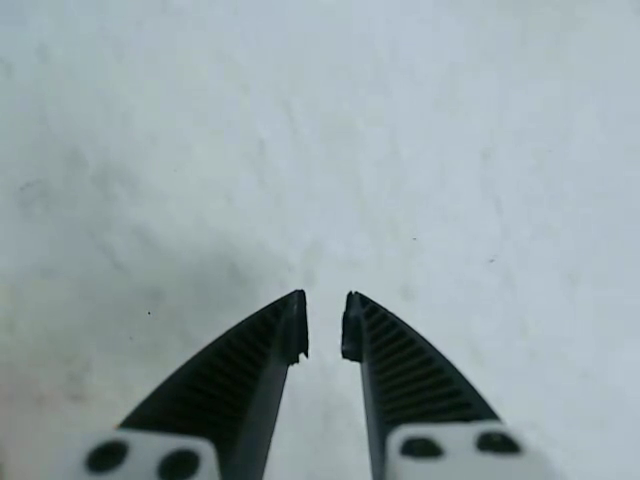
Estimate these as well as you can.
Query: I want the one farther from the camera, point [253, 350] or point [140, 212].
Result: point [140, 212]
Query: Which is farther away in this picture, point [161, 443] or point [190, 84]?
Result: point [190, 84]
Query: Could you check if point [318, 442] is closer to the camera than 500mm?
Result: Yep
Query: Please tell me the depth of point [509, 342] as seen from the camera. Report lengths in mm. Leave out the unit.
Result: 192
Query: Compute the depth of point [238, 289] in camera coordinates. Report lengths in mm. Leave out the unit.
Result: 197
Query: Please determine how far apart point [238, 289] and point [190, 84] are. Report lengths in mm. Leave out the unit.
Result: 92
